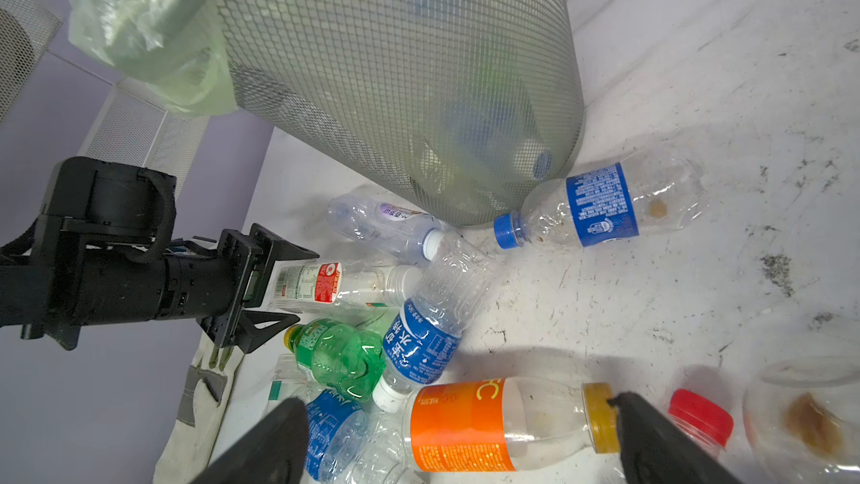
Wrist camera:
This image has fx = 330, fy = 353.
[request] Were this image turned on its side counterclockwise, would the yellow cap at pixel (599, 412) be shown above or below the green bottle at pixel (339, 352)?
[reply] Above.
[request] To bring the camera into contact with one of the green bottle at pixel (339, 352) or the yellow cap at pixel (599, 412), which needs less travel?
[reply] The yellow cap.
[request] If you ran a tape measure from the lens to each object, which of the yellow cap at pixel (599, 412) or the green bottle at pixel (339, 352) would give the larger reading?
[reply] The green bottle.
[request] Packing a shelf left to right in the order shown in the photo, does the yellow cap at pixel (599, 412) go in before or after the green bottle at pixel (339, 352)?
[reply] After.
